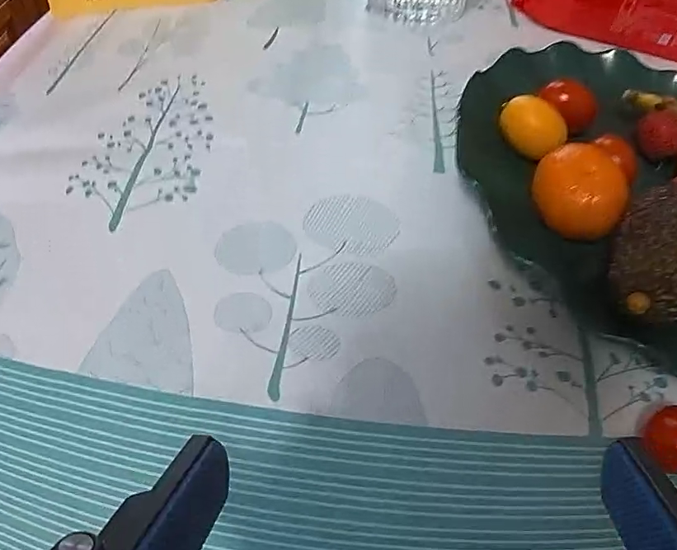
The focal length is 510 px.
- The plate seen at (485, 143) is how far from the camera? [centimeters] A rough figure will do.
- 24cm
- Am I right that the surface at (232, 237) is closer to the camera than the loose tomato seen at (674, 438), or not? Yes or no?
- no
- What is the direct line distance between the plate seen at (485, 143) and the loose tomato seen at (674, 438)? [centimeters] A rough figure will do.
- 16cm
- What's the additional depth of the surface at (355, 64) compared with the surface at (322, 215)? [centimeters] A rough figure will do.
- 7cm
